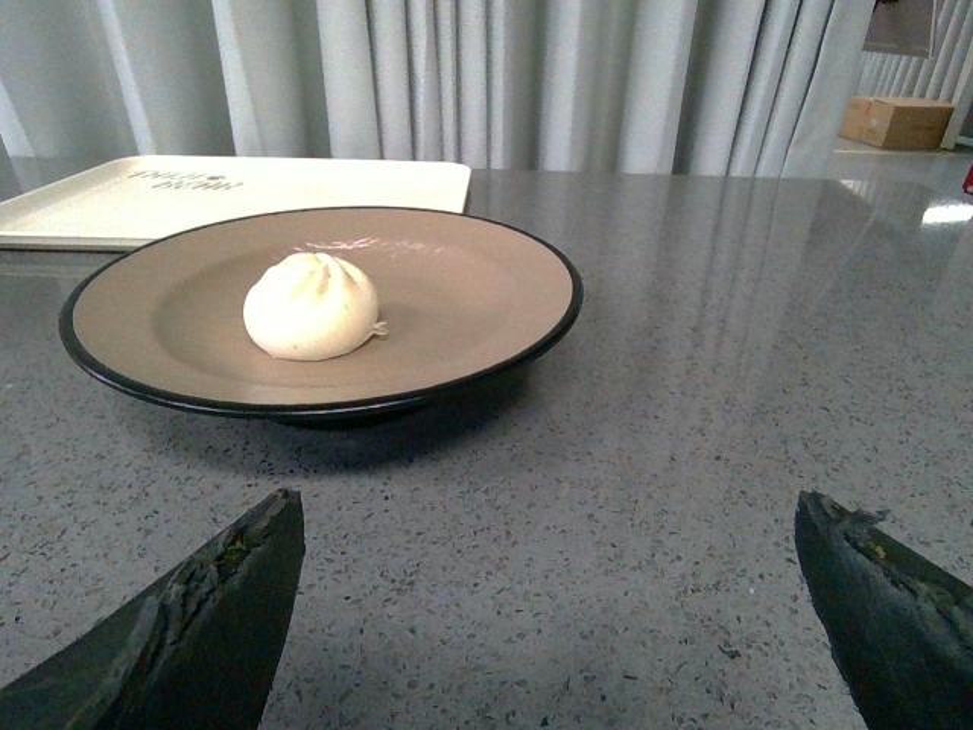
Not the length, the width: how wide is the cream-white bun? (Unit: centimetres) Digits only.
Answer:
5.8
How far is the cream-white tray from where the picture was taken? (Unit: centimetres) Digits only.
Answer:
54.0
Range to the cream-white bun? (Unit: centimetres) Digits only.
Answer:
25.0
